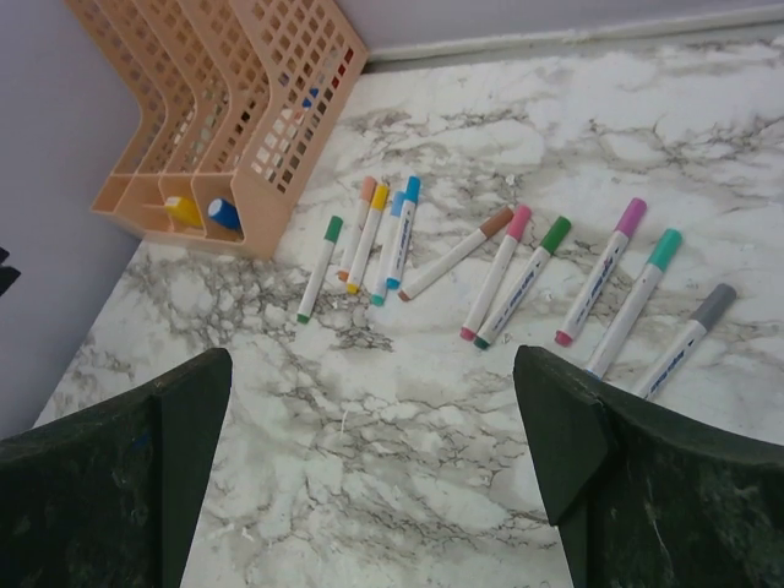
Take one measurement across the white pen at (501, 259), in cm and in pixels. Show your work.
True span ≈ 12.2 cm
Edges: (465, 339), (526, 207)
Span in the image = sqrt((526 - 465)^2 + (339 - 207)^2) = 145 px
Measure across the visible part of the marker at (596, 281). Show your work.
True span ≈ 12.2 cm
Edges: (561, 345), (641, 201)
Span in the image = sqrt((641 - 561)^2 + (345 - 201)^2) = 165 px
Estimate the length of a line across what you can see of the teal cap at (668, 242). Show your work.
True span ≈ 2.9 cm
Edges: (656, 265), (676, 230)
Span in the image = sqrt((676 - 656)^2 + (265 - 230)^2) = 40 px
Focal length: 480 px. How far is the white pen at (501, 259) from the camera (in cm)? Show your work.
Distance = focal length * true span / span in the image = 480 * 12.2 / 145 = 40.4 cm
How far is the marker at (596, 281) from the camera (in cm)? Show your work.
Distance = focal length * true span / span in the image = 480 * 12.2 / 165 = 35.5 cm
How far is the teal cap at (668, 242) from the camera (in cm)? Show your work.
Distance = focal length * true span / span in the image = 480 * 2.9 / 40 = 34.8 cm
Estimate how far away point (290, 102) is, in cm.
56.3
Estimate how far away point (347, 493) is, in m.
0.39
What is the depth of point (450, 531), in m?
0.34
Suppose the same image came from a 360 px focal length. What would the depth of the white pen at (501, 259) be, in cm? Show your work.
Distance = focal length * true span / span in the image = 360 * 12.2 / 145 = 30.3 cm
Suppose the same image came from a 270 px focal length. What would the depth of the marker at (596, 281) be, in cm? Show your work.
Distance = focal length * true span / span in the image = 270 * 12.2 / 165 = 20.0 cm
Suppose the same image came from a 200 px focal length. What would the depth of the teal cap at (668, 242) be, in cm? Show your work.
Distance = focal length * true span / span in the image = 200 * 2.9 / 40 = 14.5 cm
